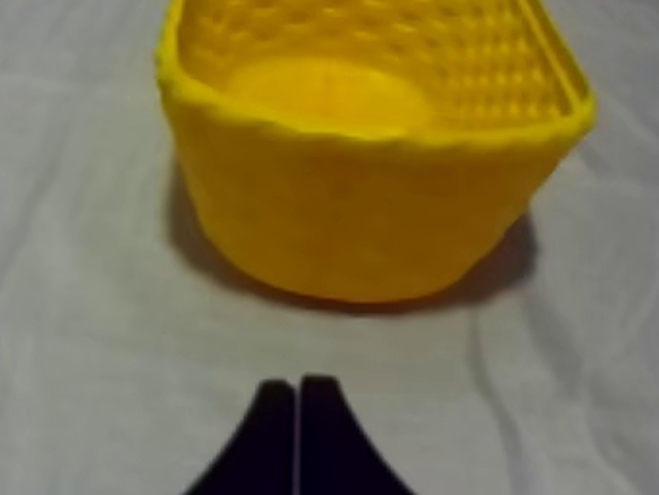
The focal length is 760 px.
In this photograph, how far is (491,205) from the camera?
0.298 metres

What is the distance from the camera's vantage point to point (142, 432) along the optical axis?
28.3 cm

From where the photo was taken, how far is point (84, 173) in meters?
0.377

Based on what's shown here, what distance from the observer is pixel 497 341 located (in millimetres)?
341

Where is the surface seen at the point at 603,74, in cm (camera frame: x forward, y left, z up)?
(52.5, -20.5, 12.9)

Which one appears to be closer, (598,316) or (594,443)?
(594,443)

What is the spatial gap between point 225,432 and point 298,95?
228 mm

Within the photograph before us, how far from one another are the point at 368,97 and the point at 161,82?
20.6cm

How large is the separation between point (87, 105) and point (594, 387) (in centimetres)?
31.3

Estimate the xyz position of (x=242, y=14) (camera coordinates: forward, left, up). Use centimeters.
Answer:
(43.0, 5.2, 13.8)

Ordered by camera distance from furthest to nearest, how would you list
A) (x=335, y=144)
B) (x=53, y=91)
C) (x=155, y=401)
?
(x=53, y=91) > (x=155, y=401) > (x=335, y=144)

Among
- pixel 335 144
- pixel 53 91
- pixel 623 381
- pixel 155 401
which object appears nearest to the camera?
pixel 335 144

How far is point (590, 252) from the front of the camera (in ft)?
1.281

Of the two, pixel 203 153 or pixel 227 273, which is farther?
pixel 227 273

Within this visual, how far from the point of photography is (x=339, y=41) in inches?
18.14

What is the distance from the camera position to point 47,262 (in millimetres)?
334

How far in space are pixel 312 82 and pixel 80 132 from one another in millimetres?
145

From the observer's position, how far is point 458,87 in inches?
17.03

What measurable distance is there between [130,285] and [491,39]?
23.7 cm

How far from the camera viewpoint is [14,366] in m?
0.293

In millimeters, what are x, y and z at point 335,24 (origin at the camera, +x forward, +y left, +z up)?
(453, -4, 139)

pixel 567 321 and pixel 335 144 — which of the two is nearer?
pixel 335 144

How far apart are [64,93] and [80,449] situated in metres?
0.232
